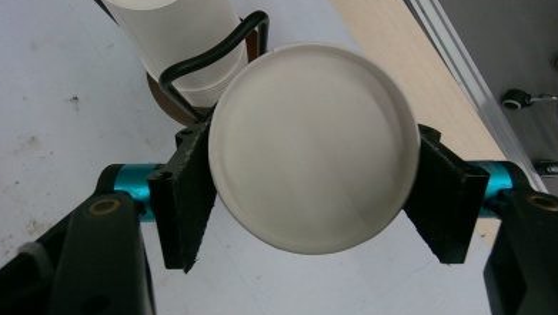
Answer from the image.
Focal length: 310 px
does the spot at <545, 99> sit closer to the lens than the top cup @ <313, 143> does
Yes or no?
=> No.
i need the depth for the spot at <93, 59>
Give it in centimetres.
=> Around 28.0 cm.
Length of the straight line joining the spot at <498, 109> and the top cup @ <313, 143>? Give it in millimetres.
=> Around 1133 mm.
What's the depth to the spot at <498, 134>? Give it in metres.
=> Around 0.982 m.
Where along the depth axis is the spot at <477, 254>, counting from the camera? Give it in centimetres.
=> Around 28.3 cm.
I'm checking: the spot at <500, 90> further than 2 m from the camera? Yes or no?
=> No.
